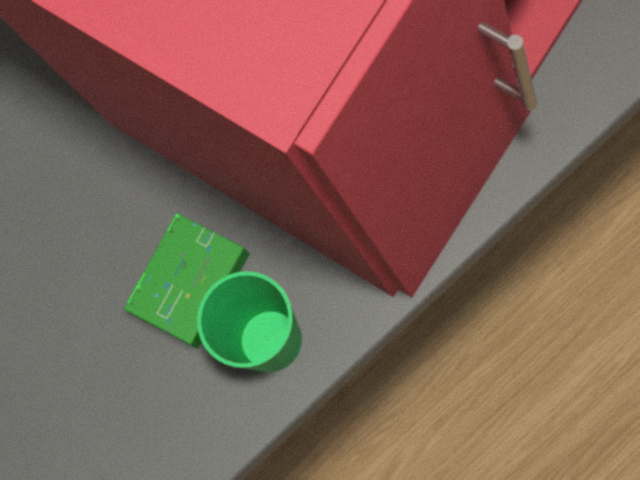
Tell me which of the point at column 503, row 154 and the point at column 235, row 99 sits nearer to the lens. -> The point at column 235, row 99 is closest.
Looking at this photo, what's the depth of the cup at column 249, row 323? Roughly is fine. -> That's 164 centimeters.
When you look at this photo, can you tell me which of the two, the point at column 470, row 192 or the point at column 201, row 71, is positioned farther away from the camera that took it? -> The point at column 470, row 192 is the farther one.
